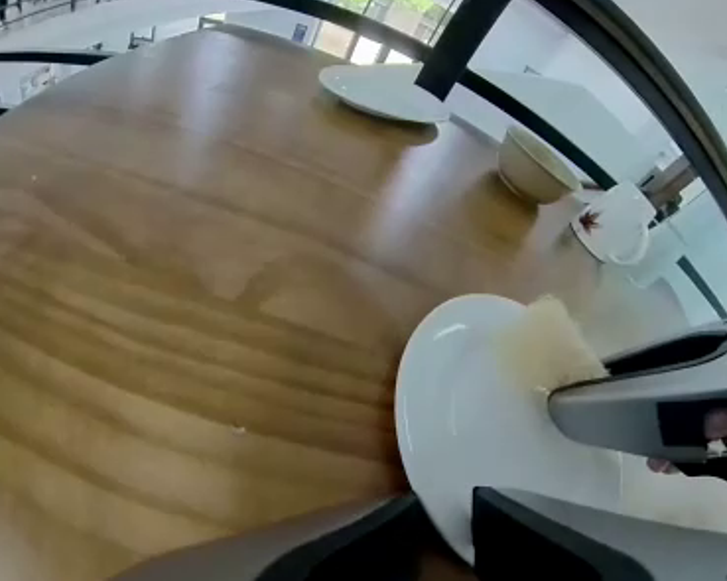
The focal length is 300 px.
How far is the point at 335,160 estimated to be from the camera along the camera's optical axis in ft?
0.719

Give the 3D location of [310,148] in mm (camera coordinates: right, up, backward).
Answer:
(-41, 103, -218)

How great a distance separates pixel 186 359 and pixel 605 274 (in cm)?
42.1

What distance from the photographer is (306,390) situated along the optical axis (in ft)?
0.373

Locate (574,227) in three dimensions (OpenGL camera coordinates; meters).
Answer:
(0.268, 0.095, -0.331)

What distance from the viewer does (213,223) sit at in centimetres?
15.1

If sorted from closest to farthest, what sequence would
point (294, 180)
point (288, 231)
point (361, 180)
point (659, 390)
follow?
point (659, 390)
point (288, 231)
point (294, 180)
point (361, 180)

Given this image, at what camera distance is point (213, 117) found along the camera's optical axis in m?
0.209

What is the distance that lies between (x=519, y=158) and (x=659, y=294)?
0.408m

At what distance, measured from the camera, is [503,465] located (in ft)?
0.372

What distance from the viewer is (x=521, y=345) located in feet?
0.458

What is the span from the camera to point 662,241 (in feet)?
0.986

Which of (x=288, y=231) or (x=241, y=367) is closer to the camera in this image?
(x=241, y=367)

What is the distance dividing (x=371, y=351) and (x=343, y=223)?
83 millimetres

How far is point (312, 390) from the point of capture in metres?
0.114

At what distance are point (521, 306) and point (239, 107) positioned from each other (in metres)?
0.258

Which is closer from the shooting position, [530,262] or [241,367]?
[241,367]
